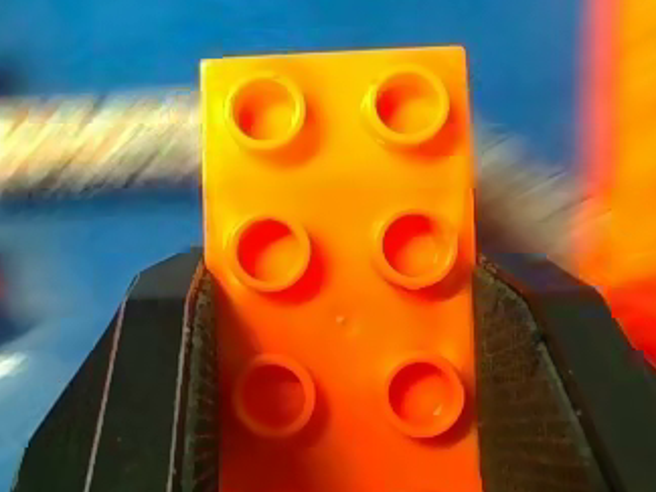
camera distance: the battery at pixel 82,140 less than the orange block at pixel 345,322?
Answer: No
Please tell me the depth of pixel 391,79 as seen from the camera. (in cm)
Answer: 9.4 centimetres.
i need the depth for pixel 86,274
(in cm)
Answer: Pixel 86,274 sits about 12.1 centimetres away.
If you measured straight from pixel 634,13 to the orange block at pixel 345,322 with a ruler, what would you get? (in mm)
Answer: Approximately 84 millimetres.
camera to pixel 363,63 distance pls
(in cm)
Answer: I'd say 9.5 centimetres.
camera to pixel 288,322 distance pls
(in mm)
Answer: About 92 millimetres.
